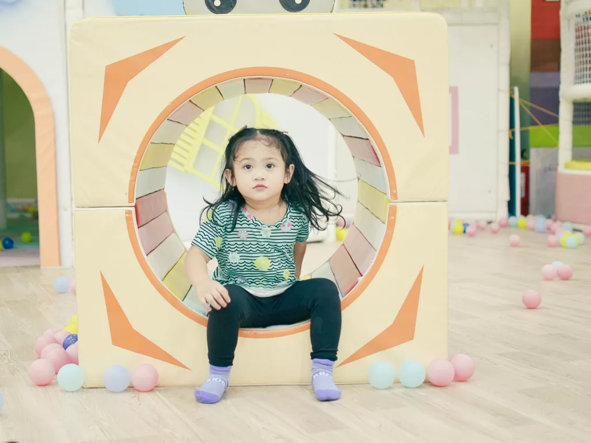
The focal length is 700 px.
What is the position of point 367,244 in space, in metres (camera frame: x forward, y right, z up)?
(2.17, 0.22, -0.07)

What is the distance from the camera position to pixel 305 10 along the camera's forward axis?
1.99 meters

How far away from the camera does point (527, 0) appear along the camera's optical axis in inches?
229

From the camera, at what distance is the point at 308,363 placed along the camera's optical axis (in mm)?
1808

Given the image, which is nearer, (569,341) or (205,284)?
(205,284)

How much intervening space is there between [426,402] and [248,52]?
3.13 ft

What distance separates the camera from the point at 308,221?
1994 mm

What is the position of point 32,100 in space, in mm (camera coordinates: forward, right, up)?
(3557, -1330, 610)

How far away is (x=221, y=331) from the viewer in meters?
1.71

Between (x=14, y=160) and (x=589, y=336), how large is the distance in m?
5.80

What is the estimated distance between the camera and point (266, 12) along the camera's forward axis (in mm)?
1992

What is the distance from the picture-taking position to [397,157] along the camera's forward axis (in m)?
1.79

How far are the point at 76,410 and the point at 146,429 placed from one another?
0.22 m

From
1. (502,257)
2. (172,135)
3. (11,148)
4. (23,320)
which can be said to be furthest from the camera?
(11,148)

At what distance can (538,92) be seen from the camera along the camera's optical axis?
5793 mm

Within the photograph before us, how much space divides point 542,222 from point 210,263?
2.49m

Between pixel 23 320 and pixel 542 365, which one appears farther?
pixel 23 320

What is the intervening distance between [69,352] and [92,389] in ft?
0.62

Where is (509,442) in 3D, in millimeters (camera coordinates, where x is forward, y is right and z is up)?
(1418, 430, -444)

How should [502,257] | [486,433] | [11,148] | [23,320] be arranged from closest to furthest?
[486,433] < [23,320] < [502,257] < [11,148]

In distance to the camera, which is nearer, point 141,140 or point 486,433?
point 486,433

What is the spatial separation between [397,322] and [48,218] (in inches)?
94.8

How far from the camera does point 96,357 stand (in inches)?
70.8
